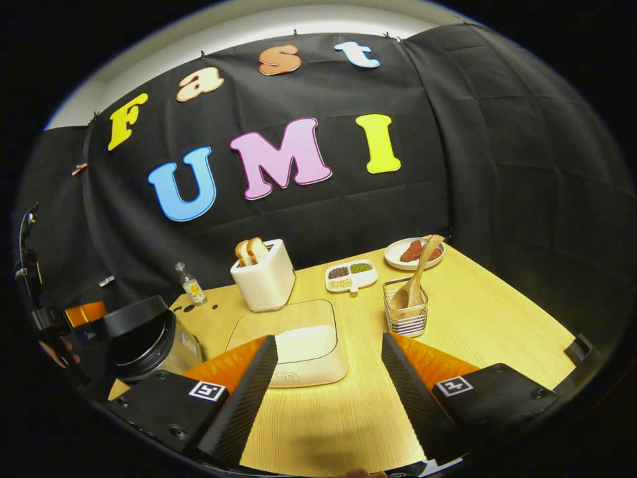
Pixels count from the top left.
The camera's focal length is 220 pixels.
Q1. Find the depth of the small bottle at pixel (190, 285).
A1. approx. 66.8 centimetres

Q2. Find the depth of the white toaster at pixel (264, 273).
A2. approx. 54.5 centimetres

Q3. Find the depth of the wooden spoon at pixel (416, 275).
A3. approx. 37.9 centimetres

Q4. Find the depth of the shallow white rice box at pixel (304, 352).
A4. approx. 37.7 centimetres

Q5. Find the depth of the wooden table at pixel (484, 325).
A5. approx. 29.7 centimetres

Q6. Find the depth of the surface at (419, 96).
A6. approx. 79.5 centimetres

